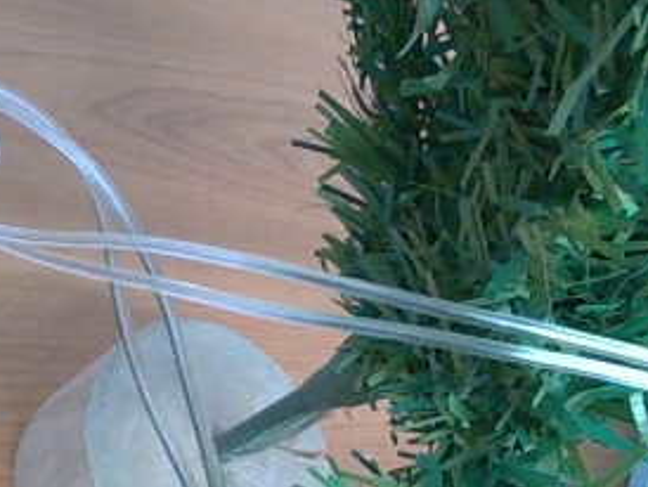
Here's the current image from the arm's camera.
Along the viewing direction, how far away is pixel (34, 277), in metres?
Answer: I'd estimate 0.331 metres.
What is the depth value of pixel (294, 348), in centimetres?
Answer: Its depth is about 40.6 centimetres.
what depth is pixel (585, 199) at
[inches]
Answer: 5.2 inches, roughly.
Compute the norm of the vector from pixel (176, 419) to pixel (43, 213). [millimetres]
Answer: Straight line: 116 millimetres.
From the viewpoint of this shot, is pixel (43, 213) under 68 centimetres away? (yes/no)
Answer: yes
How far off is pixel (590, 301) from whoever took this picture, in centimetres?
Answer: Estimated at 15.5 centimetres.
